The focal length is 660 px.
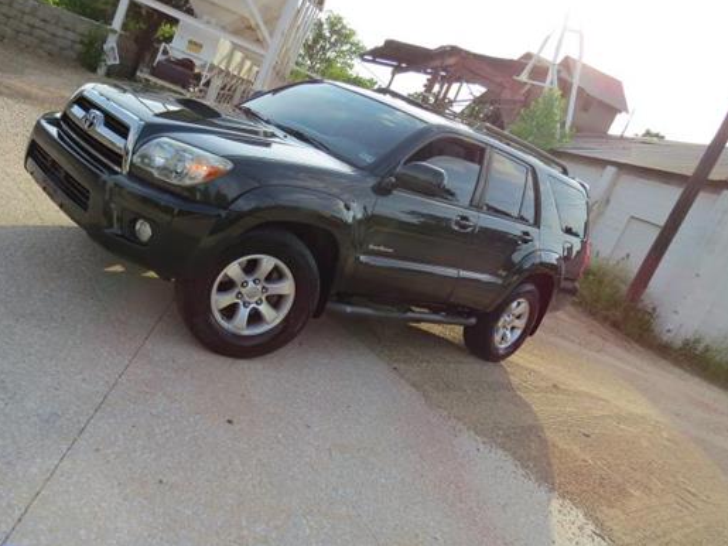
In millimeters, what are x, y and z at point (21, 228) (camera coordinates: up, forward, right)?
(326, 4694, -2511)

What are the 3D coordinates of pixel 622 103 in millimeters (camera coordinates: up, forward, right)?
(7895, 31171, 12056)

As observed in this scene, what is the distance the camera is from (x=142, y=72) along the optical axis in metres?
17.0

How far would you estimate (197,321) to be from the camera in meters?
3.89

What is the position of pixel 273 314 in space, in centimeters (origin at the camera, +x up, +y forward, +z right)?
(-26, 411, -57)

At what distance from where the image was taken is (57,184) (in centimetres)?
398

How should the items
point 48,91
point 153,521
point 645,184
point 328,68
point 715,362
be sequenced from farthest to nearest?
1. point 328,68
2. point 645,184
3. point 715,362
4. point 48,91
5. point 153,521

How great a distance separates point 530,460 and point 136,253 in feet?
10.1

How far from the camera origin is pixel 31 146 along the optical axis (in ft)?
14.1

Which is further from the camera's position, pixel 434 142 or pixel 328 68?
pixel 328 68

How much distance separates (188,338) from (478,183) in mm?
2550

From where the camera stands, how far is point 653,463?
5842 mm

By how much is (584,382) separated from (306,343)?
3.89 metres

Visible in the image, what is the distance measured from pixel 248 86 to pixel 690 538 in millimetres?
20101

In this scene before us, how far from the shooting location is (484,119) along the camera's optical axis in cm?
2524

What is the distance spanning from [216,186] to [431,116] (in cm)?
223

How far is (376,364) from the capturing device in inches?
204

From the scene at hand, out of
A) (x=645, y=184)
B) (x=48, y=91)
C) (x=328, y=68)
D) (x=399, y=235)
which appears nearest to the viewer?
(x=399, y=235)

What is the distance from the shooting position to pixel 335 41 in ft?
210

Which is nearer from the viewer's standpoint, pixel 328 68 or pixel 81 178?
pixel 81 178

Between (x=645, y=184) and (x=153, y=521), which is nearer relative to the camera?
(x=153, y=521)

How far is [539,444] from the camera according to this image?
508cm

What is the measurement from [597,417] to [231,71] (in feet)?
55.2
